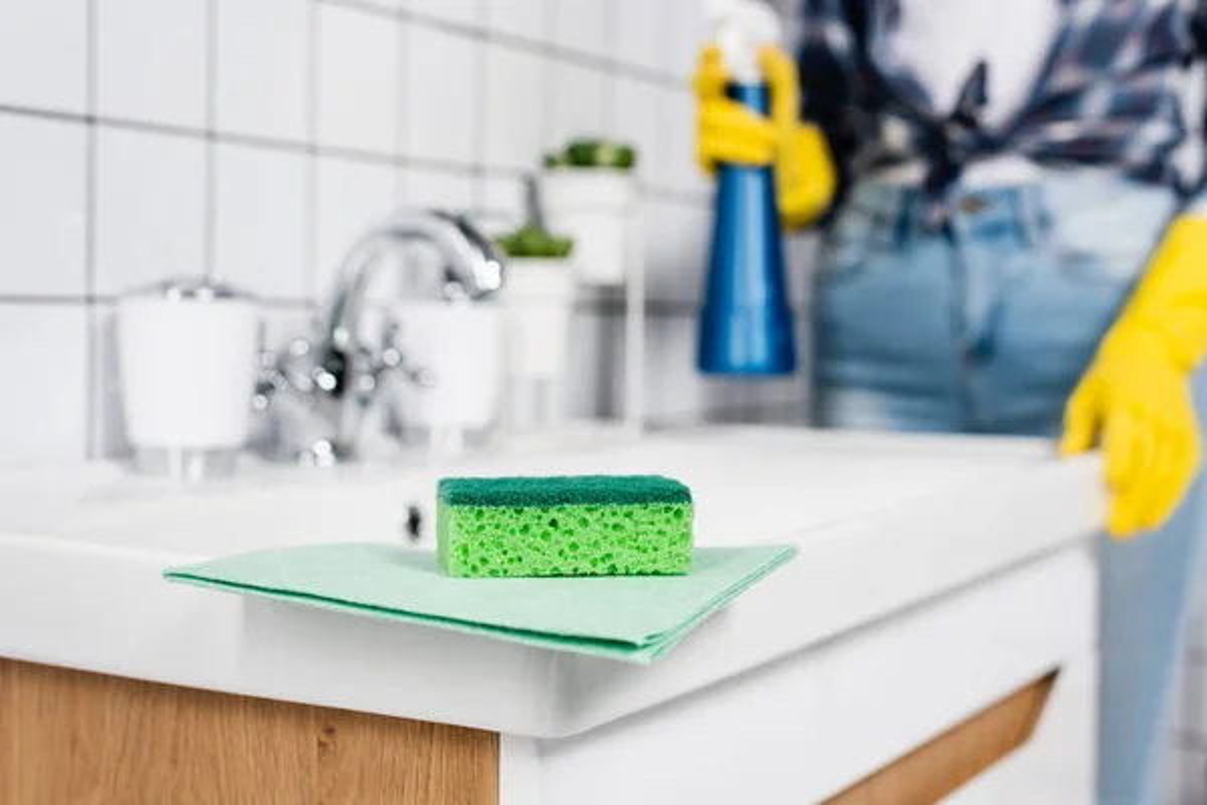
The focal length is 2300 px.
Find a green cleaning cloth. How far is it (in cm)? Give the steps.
Location: (497, 604)
Edge pixels: (165, 574), (781, 562)
Apparent span = √((781 − 165)² + (574 − 562)²) = 616 px
True span ≈ 24.1 cm
Distance = focal length × true span / apparent span = 2300 × 24.1 / 616 = 90.0 cm
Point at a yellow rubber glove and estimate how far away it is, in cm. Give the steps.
Location: (765, 135)
Edge pixels: (703, 55), (825, 208)
Apparent span = √((825 − 703)² + (208 − 55)²) = 196 px
True span ≈ 14.3 cm
Distance = focal length × true span / apparent span = 2300 × 14.3 / 196 = 167.8 cm
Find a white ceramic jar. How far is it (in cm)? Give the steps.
Location: (188, 375)
Edge pixels: (186, 477), (190, 278)
Apparent span = √((190 − 186)² + (477 − 278)²) = 199 px
True span ≈ 10.7 cm
Distance = focal length × true span / apparent span = 2300 × 10.7 / 199 = 123.7 cm
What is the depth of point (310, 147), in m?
1.423
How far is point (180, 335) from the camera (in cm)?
123.0
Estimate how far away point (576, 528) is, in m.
0.936
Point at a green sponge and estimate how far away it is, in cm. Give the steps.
Location: (564, 526)
Edge pixels: (437, 526), (691, 526)
Apparent span = 691 − 437 = 254 px
True span ≈ 10.3 cm
Distance = focal length × true span / apparent span = 2300 × 10.3 / 254 = 93.3 cm
